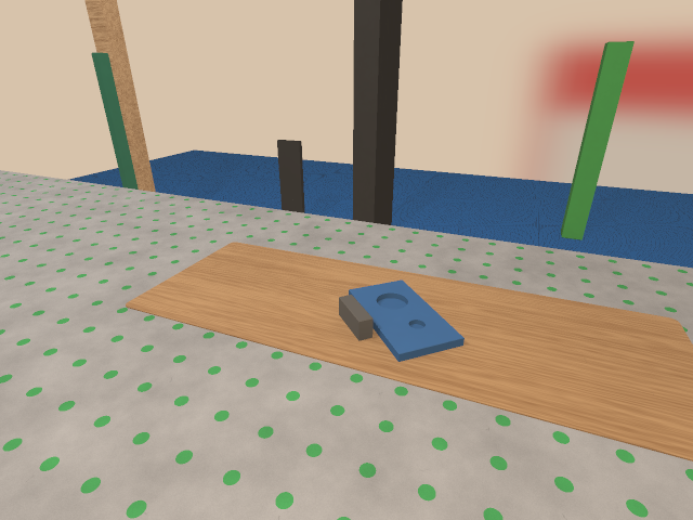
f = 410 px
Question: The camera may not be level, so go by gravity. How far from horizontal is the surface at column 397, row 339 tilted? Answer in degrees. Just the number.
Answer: 1

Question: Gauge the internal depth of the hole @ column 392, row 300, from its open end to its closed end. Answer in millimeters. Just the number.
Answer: 7

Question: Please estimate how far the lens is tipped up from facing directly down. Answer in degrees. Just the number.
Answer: 65

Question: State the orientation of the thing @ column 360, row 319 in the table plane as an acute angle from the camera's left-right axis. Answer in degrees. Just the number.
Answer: 67

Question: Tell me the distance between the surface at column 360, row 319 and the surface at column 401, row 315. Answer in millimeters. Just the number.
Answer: 57

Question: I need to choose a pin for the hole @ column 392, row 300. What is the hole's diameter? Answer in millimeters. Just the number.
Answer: 37

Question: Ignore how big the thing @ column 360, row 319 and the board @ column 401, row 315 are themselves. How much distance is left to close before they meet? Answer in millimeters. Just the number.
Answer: 8

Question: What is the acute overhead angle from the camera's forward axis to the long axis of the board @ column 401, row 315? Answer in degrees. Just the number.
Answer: 21

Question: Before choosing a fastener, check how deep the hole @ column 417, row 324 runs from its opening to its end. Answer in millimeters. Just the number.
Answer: 6

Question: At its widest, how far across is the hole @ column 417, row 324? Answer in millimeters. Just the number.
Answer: 18

